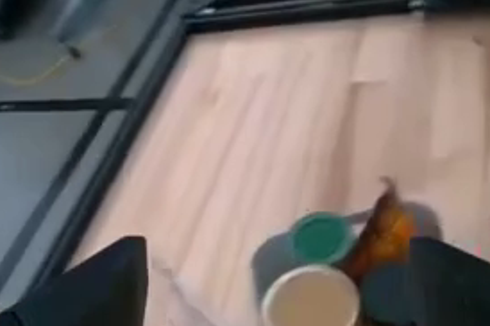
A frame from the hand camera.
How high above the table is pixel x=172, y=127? Relative to the table, the height of pixel x=172, y=127 is 0.0 in.
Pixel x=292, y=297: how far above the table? Pixel x=292, y=297 is 4.6 in above the table.
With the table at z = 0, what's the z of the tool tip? The fingertips are 13.3 in off the table.
